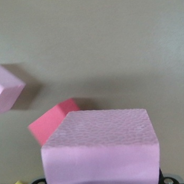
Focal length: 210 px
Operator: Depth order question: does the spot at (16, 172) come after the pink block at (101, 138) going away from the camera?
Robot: yes
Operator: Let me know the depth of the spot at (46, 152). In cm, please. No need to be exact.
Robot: 11 cm
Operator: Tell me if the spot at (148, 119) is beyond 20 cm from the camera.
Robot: no
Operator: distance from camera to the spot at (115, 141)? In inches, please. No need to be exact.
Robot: 4 in
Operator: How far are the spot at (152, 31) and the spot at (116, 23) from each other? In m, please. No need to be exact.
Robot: 0.06 m
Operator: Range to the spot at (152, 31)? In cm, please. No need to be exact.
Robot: 31 cm
